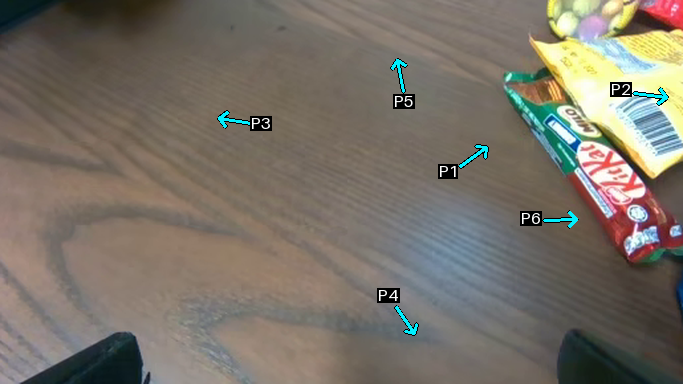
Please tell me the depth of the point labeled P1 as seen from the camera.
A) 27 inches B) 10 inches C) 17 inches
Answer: B
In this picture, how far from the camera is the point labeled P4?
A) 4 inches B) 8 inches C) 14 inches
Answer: B
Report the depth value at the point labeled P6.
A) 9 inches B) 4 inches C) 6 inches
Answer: A
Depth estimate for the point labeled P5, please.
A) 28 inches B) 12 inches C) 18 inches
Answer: B
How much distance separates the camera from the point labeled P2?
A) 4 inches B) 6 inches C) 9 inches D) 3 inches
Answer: C
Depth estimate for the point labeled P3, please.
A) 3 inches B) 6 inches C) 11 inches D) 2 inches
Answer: C
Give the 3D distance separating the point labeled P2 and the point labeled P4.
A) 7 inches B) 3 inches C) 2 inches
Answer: A
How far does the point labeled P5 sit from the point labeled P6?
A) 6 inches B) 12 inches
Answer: A
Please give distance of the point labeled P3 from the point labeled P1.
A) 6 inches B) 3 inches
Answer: A
